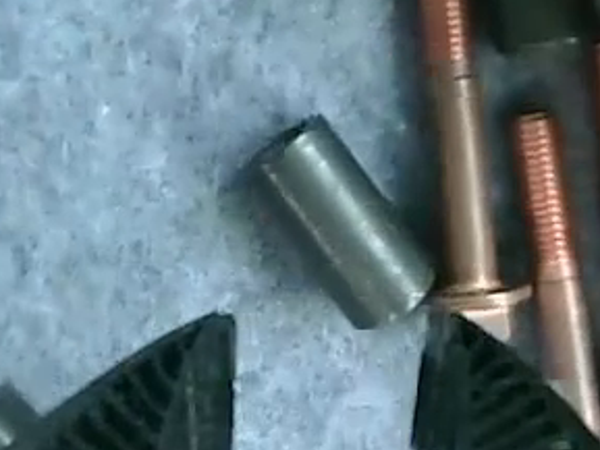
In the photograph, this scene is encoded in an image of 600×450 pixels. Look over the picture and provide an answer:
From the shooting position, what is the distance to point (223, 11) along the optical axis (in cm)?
16.0

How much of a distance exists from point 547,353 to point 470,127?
0.140ft

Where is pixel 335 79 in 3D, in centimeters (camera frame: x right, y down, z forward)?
(0.6, -2.6, 16.4)

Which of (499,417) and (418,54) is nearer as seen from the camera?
(499,417)

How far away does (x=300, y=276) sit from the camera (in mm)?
169

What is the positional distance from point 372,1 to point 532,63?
0.03m

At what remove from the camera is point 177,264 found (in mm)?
166

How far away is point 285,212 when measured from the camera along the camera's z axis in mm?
153

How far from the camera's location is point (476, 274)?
0.16 metres

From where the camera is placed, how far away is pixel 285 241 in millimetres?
167

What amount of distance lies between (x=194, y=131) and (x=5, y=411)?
0.183 ft

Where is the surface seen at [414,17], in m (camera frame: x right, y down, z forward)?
(0.020, -0.037, 0.164)

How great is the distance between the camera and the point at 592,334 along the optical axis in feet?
0.57

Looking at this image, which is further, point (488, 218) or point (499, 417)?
point (488, 218)

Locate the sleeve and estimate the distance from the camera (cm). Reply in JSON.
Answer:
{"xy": [345, 222], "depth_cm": 15.3}

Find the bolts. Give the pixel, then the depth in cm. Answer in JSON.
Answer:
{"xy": [455, 110], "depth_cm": 15.8}

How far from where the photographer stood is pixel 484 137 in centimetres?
16.8

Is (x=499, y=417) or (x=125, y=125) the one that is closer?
(x=499, y=417)

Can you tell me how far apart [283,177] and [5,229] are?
0.05 m
